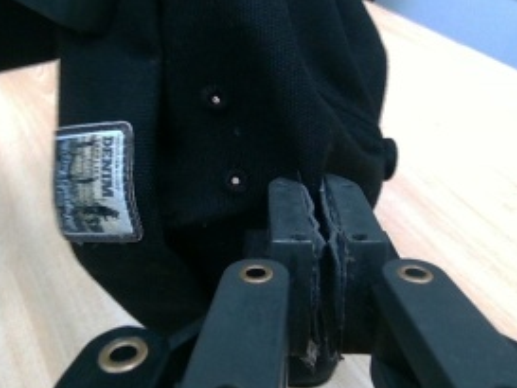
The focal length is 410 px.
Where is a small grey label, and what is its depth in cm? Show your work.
Position in the image: (95, 182)
Edges: (55, 187), (131, 181)
Apparent size = sqrt((131 - 55)**2 + (187 - 181)**2) = 76 px
Real size ~ 1.8 cm
Distance = focal length * real size / apparent size = 410 * 1.8 / 76 = 9.7 cm
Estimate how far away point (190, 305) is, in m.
0.127
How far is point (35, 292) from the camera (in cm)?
23.1
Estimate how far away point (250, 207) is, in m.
0.114
